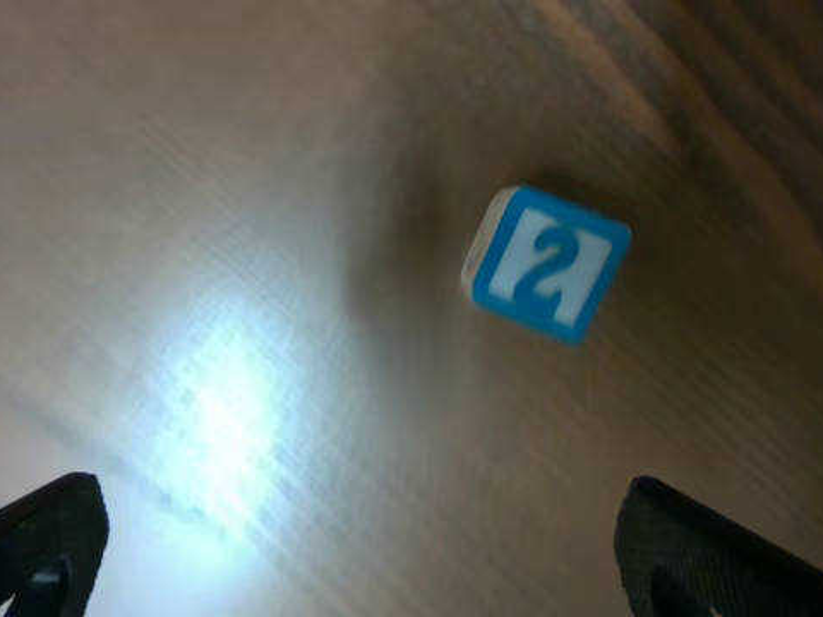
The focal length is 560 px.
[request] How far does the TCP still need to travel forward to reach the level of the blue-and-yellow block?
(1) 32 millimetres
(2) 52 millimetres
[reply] 2
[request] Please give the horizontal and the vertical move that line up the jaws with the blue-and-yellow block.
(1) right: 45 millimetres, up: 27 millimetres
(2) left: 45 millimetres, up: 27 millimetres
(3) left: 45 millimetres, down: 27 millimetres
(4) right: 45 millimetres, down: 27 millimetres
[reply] 1
